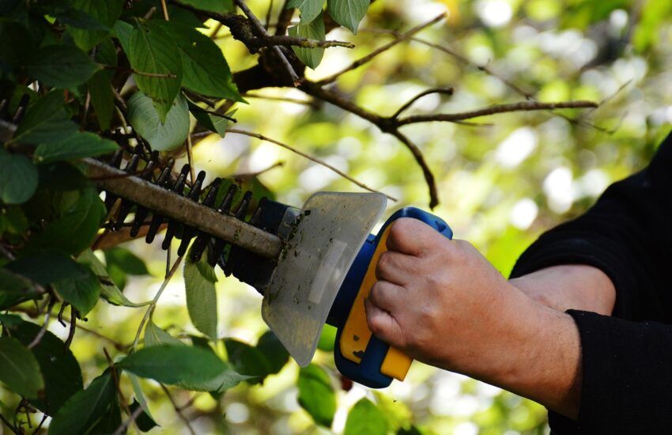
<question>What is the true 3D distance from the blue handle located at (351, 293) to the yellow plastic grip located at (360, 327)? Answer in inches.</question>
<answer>1.1 inches.</answer>
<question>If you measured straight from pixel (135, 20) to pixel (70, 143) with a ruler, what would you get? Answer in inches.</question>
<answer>4.3 inches.</answer>
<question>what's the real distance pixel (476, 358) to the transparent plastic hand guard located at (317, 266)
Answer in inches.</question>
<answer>5.3 inches.</answer>
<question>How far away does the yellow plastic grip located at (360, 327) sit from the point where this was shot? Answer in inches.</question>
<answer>33.0 inches.</answer>
